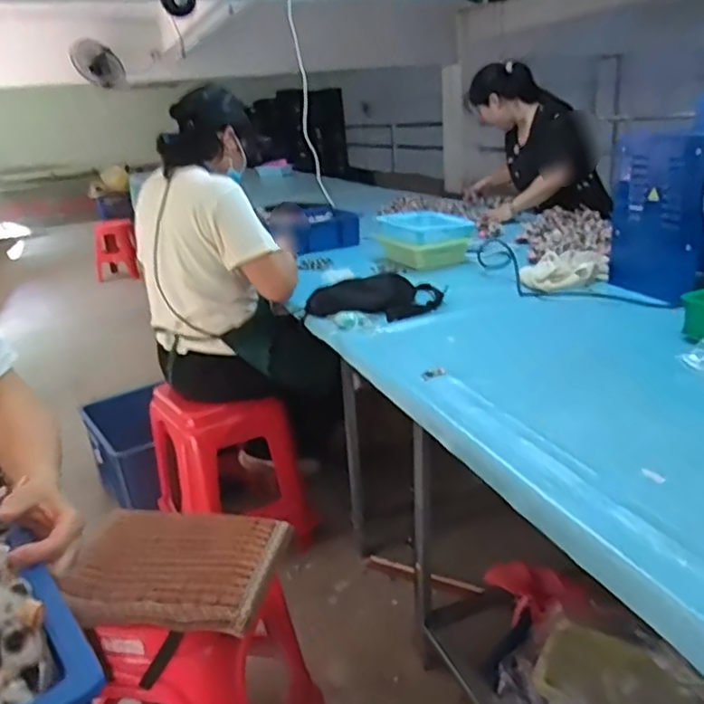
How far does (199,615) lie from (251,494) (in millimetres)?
1278

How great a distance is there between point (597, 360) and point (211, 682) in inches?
33.18

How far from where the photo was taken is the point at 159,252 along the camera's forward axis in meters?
1.52

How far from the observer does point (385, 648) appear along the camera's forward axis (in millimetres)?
1483

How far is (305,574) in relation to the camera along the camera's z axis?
5.508 ft

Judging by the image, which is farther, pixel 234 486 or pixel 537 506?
pixel 234 486

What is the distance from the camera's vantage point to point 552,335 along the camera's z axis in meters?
1.25

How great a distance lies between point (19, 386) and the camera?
0.71 metres

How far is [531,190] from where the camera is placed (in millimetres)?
2353

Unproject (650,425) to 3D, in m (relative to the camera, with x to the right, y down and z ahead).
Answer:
(0.451, 0.112, 0.951)

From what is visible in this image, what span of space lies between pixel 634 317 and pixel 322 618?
3.362 feet

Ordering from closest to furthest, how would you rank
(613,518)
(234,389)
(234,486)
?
(613,518) → (234,389) → (234,486)

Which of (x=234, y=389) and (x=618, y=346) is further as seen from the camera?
(x=234, y=389)

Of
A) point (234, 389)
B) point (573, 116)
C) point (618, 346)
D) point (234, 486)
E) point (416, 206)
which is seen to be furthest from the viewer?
point (416, 206)

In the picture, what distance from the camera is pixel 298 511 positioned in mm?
1767

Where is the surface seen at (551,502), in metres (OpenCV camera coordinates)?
(0.232, 0.175, 0.731)

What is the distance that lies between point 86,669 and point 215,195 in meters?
1.26

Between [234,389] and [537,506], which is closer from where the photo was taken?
[537,506]

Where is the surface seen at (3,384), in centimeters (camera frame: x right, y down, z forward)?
(-39.6, 3.7, 71.4)

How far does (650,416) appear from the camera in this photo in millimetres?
963

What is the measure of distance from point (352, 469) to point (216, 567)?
798 millimetres

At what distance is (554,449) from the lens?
0.83m

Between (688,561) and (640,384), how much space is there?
489 mm
